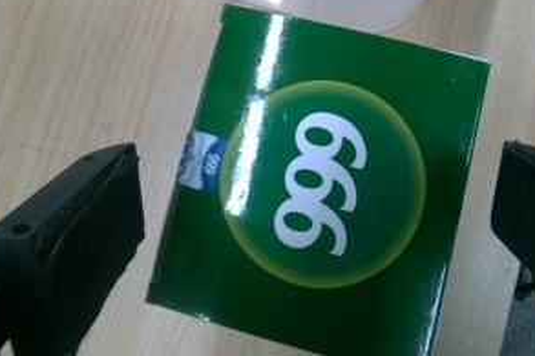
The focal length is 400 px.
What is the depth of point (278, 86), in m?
0.109
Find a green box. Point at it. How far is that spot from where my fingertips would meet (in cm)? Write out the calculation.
Where the fingertips would meet: pixel (309, 163), depth ~ 11.4 cm
Green box: pixel (305, 243), depth ~ 10.5 cm
Ahead = object depth - fingertip depth = 10.5 - 11.4 = -0.9 cm
Right of the fingertips ~ -0.2 cm
Down from the fingertips ~ 2.1 cm
Straight-line distance = sqrt(ahead**2 + right**2 + down**2) = sqrt((-0.9)**2 + (-0.2)**2 + 2.1**2) = 2.3 cm
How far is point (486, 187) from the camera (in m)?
0.177
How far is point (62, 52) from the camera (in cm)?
20.0
